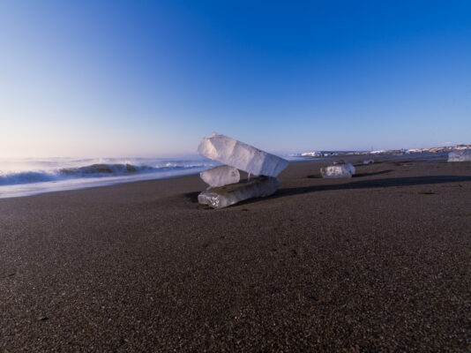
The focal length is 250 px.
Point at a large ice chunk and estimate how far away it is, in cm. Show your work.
Position in the image: (241, 155)
Edges: (199, 143), (283, 168)
Apparent span = sqrt((283 - 199)^2 + (168 - 143)^2) = 88 px
Physical span: about 45.0 cm
Depth = focal length * physical span / apparent span = 250 * 45.0 / 88 = 127.8 cm
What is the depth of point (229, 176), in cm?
147.8
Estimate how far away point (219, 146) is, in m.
1.28
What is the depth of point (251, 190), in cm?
137.5
